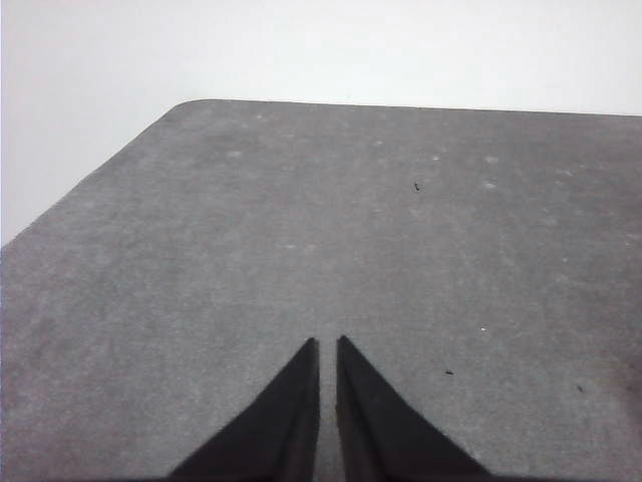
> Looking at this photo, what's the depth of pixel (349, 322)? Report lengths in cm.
It's roughly 30.1 centimetres from the lens.
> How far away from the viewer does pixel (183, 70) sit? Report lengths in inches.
It's 27.1 inches away.
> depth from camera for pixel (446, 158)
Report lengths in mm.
That's 542 millimetres.
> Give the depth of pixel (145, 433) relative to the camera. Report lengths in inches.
About 9.1 inches from the camera.
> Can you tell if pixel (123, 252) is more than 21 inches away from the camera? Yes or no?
no
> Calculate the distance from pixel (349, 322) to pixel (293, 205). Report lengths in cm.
I'd say 16.9 centimetres.
